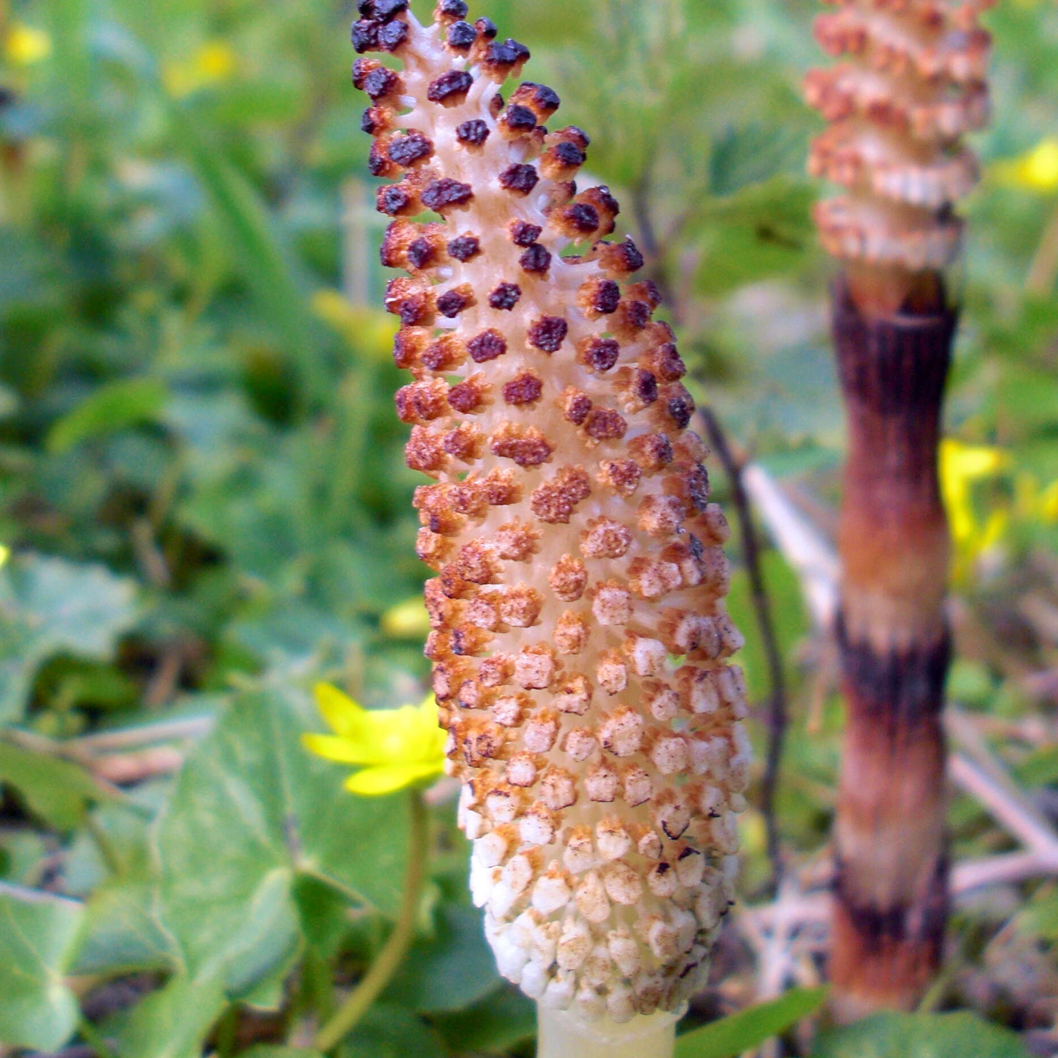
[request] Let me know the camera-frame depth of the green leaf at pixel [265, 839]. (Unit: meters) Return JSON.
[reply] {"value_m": 0.23}
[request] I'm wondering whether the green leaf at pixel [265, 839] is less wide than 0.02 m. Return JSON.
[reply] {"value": false}
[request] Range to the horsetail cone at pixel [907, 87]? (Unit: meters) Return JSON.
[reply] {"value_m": 0.21}
